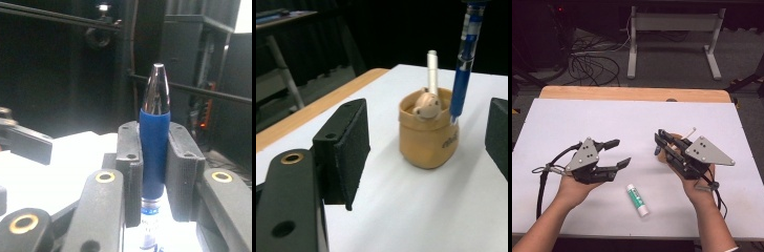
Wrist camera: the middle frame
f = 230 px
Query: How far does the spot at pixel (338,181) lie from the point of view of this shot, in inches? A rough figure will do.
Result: Somewhere near 3 in.
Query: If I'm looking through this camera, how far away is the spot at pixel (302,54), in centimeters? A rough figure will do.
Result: 238 cm from the camera.
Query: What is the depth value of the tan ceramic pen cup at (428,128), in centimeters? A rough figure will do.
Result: Roughly 25 cm.
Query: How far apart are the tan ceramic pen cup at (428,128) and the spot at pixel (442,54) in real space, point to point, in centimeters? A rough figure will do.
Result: Around 87 cm.
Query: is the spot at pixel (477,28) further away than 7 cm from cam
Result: Yes.
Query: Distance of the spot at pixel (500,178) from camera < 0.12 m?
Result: No.
